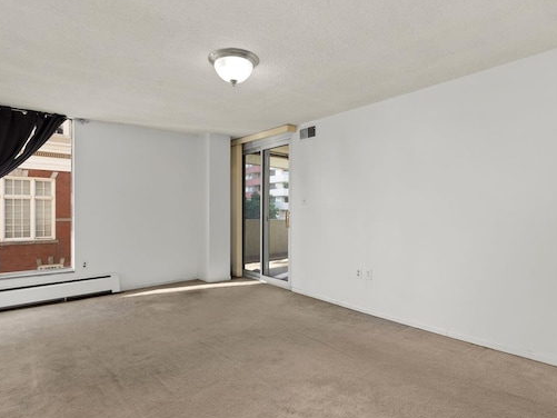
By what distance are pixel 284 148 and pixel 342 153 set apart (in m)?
1.45

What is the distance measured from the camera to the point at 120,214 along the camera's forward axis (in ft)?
17.1

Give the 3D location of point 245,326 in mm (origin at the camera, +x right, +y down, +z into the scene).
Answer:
(-350, 1230, 3674)

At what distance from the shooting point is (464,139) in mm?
3314

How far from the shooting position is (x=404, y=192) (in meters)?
3.80

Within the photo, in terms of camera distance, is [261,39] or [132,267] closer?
[261,39]

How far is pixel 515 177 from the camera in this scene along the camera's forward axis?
9.76 feet

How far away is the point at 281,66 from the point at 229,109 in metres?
1.48

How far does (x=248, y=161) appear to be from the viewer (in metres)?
6.35

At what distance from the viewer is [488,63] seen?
9.88ft

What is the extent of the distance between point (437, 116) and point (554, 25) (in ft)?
3.97

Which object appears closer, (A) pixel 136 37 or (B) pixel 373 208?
(A) pixel 136 37

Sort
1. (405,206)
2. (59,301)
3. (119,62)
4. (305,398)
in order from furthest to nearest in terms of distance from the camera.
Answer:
1. (59,301)
2. (405,206)
3. (119,62)
4. (305,398)

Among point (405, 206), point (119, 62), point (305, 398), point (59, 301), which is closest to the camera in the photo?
point (305, 398)

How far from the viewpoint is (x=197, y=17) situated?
223cm

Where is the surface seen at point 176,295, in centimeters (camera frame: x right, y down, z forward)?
(-145, 123, 499)

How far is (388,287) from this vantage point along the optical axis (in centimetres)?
394

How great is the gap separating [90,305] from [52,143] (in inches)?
124

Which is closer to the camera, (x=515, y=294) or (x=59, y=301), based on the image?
(x=515, y=294)

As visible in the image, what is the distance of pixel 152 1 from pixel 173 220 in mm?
4098

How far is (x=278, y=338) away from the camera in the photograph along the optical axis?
10.9 feet

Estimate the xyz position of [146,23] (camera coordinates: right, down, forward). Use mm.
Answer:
(-862, -1205, 2312)

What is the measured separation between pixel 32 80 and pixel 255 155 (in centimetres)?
347
